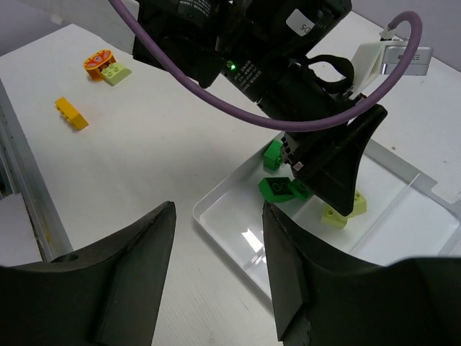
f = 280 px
The left-right offset of the dark green lego near (274, 189) with respect to the end effector is 6.6 cm right.
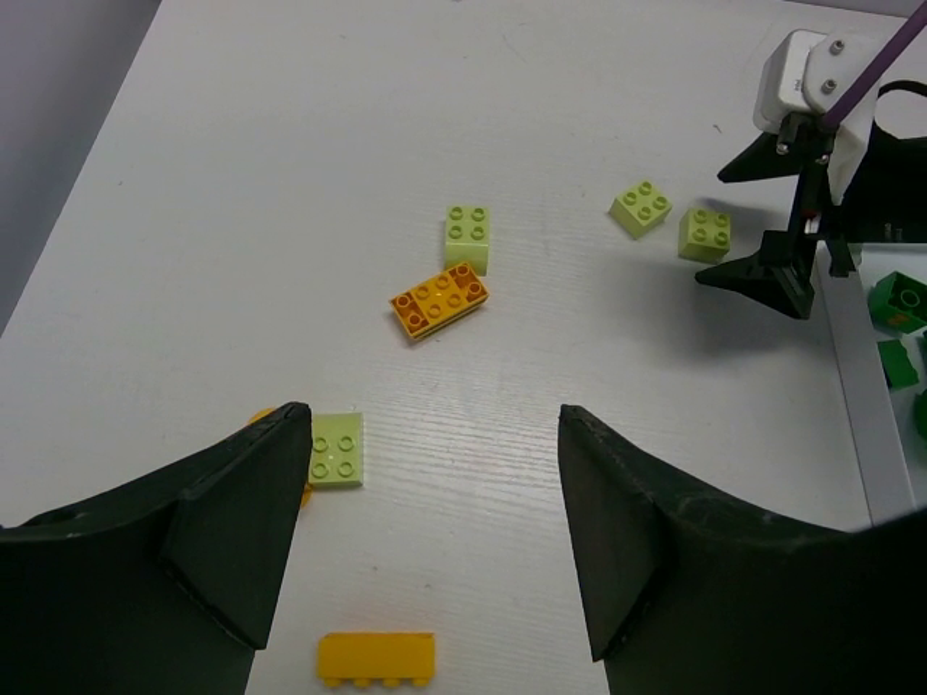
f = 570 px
The left-right offset of the orange-yellow lego near (358, 658) with respect to the end effector is 4.5 cm left.
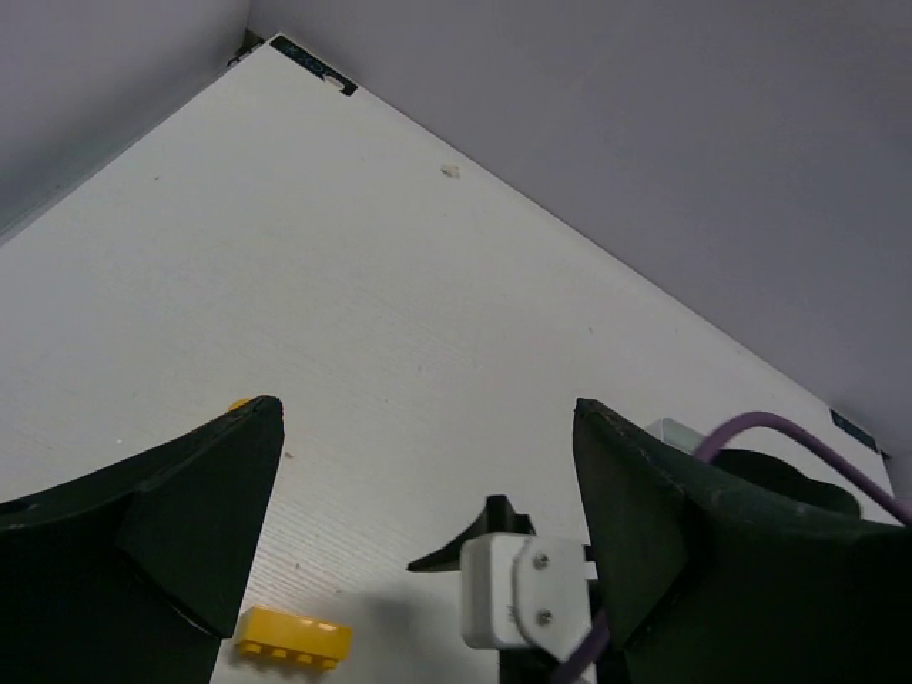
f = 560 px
The left-right offset of the orange-yellow lego with respect to the end effector is 8.3 cm left.
